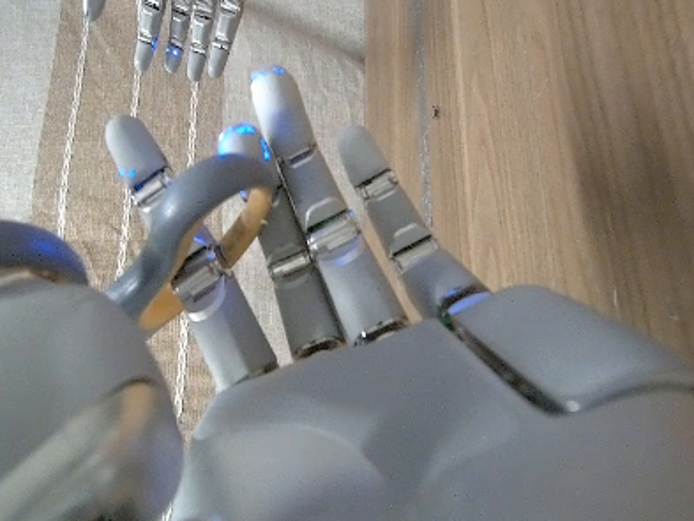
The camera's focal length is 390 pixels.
farther item, the surface at 601,138 vs the surface at 15,195	The surface at 15,195.
d(the surface at 601,138, the surface at 435,216)	185 mm.
est. distance the surface at 15,195 to the surface at 389,117	612 mm.
